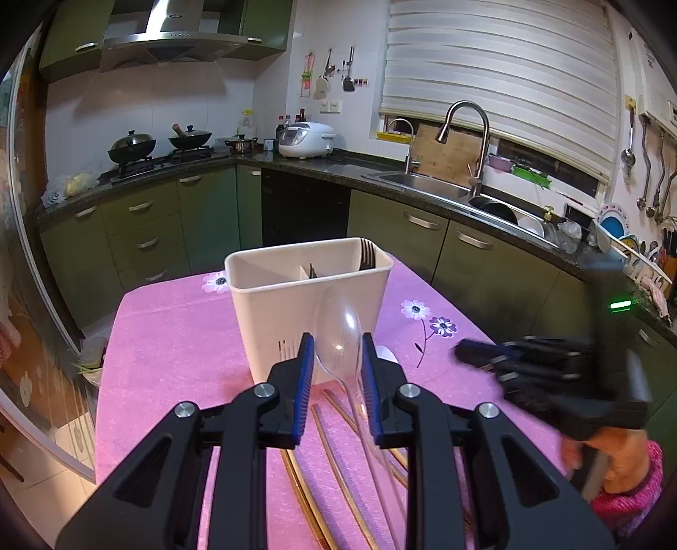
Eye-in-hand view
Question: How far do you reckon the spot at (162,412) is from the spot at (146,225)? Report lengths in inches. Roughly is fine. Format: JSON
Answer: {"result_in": 52}

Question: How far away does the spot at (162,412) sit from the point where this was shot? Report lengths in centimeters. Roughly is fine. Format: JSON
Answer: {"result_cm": 22}

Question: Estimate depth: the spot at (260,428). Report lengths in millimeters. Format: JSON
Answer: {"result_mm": 65}

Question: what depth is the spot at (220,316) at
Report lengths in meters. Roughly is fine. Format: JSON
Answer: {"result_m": 0.38}

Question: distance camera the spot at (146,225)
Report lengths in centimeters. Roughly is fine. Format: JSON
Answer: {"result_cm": 114}

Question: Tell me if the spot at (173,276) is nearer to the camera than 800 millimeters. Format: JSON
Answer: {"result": false}

